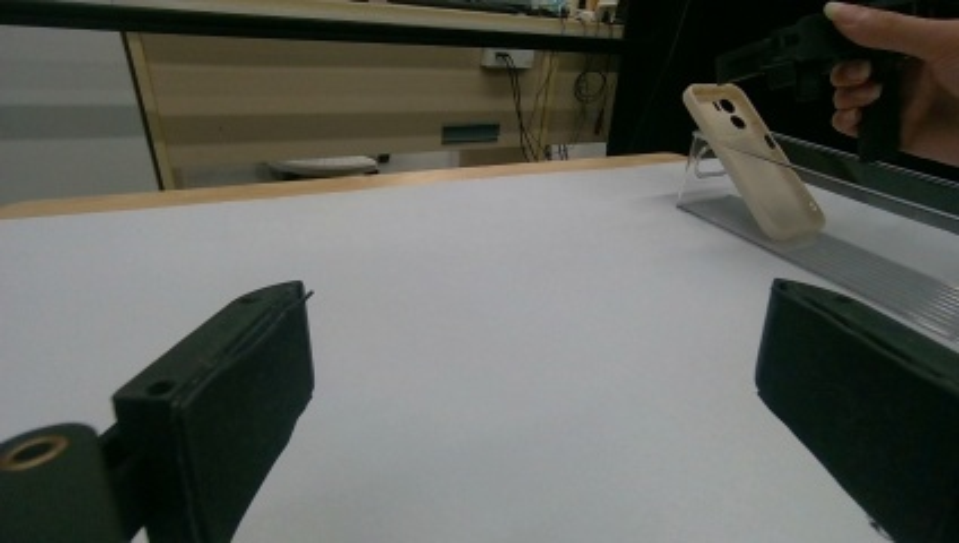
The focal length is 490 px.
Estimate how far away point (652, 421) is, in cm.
22.5
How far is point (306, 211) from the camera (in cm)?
40.2
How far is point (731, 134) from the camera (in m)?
0.469
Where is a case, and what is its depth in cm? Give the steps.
Location: (752, 159)
Edges: (701, 84), (803, 236)
Size in the image = √((803 − 701)² + (236 − 84)²) = 183 px
True size ≈ 17.4 cm
Distance from the camera = focal length × true size ÷ size in the image = 490 × 17.4 ÷ 183 = 46.6 cm
